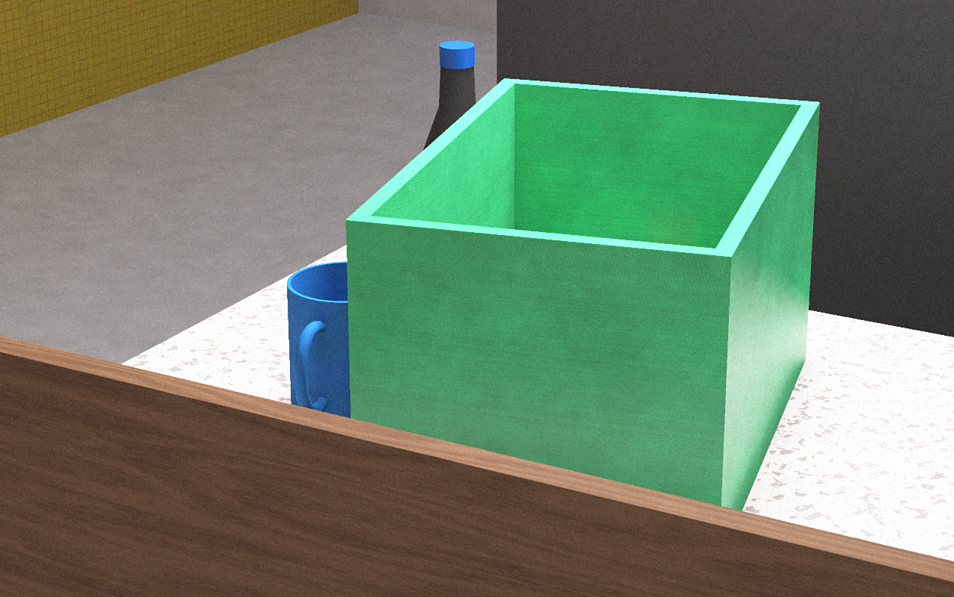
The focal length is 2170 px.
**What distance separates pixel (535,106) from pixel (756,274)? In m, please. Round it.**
0.4

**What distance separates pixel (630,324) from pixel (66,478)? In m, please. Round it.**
0.4

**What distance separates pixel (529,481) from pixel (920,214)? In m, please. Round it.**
1.1

